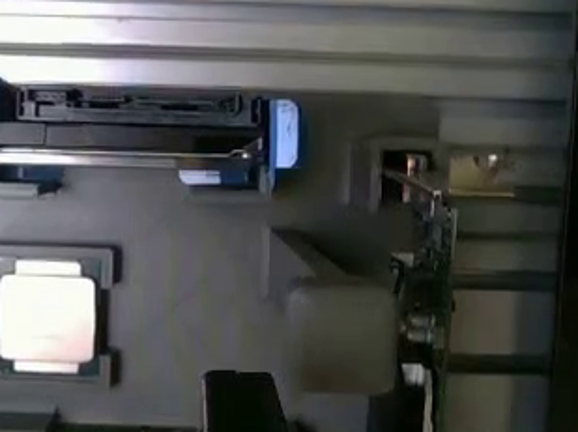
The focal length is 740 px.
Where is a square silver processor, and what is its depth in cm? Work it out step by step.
Position in the image: (45, 300)
Endpoints: (47, 260), (47, 373)
Size in pixels = 373 - 260 = 113 px
True size ~ 5.0 cm
Depth = focal length * true size / size in pixels = 740 * 5.0 / 113 = 32.7 cm
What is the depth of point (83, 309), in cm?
31.9
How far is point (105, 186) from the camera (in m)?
0.329
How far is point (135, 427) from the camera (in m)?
0.333
